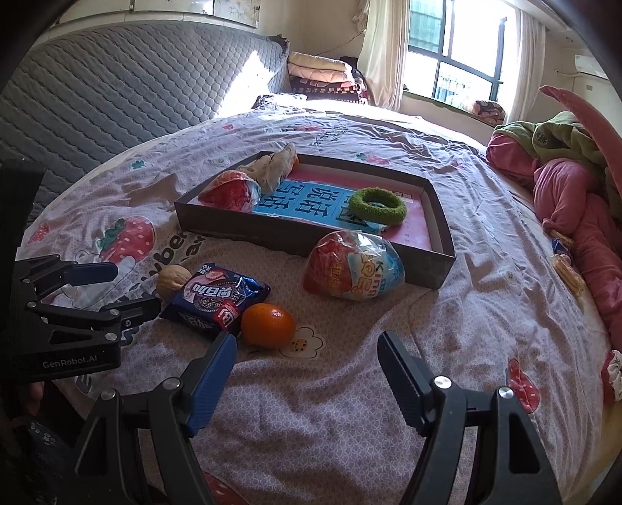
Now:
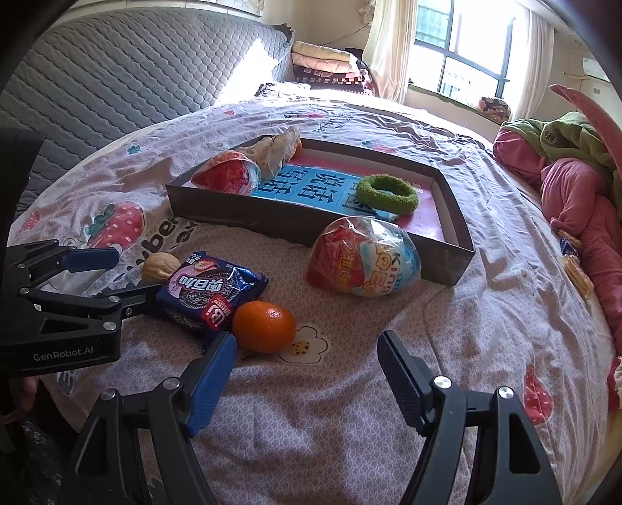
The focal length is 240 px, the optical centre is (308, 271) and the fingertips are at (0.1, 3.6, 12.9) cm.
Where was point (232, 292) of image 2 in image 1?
[239, 298]
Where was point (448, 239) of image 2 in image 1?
[434, 246]
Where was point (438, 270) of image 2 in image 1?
[423, 275]
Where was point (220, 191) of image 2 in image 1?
[224, 208]
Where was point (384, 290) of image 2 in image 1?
[370, 294]
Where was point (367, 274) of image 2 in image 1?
[354, 281]
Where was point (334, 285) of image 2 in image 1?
[327, 291]
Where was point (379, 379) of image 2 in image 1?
[368, 371]
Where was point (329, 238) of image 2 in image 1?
[321, 250]
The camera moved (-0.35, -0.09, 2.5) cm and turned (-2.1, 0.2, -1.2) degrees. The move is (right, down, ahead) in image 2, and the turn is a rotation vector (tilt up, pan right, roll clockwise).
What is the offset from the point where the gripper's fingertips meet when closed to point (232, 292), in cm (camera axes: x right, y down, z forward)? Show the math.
Match in image 1: (239, 298)
Lens distortion: small
With the camera's turn undone = (239, 298) rotated by (2.1, -0.2, 1.2) degrees = (238, 288)
Shift in x = 238 - 232 = 6 px, too small to triangulate
Estimated depth: about 14.3 cm
Right of the camera: about -4.8 cm
Down from the camera: about 1.3 cm
Offset = (right, down, depth) - fingertips = (-4.8, 1.3, 14.3) - (0.1, 3.6, 12.9) = (-4.9, -2.3, 1.4) cm
Between the fingers? no
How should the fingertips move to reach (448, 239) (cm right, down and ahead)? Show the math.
Match in image 1: (434, 246)
Lens distortion: too large to triangulate
Estimated depth: about 21.3 cm
Right of the camera: about 14.3 cm
Down from the camera: about -3.3 cm
Offset = (right, down, depth) - fingertips = (14.3, -3.3, 21.3) - (0.1, 3.6, 12.9) = (14.2, -6.9, 8.4) cm
Between the fingers? no
